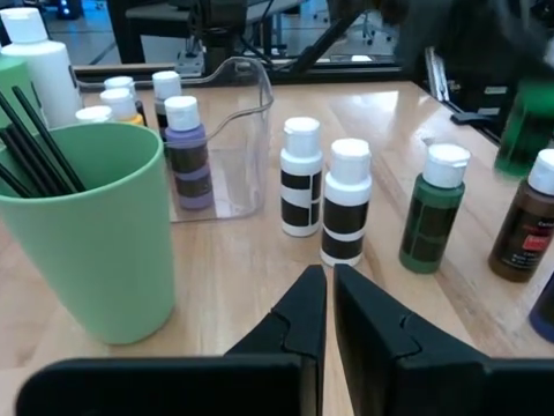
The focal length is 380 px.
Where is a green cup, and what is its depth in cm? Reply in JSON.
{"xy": [92, 225], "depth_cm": 17.6}
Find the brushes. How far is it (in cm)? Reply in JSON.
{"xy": [19, 132], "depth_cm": 19.8}
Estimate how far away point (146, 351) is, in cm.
23.8
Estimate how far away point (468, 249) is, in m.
0.320
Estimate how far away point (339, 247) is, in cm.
28.6
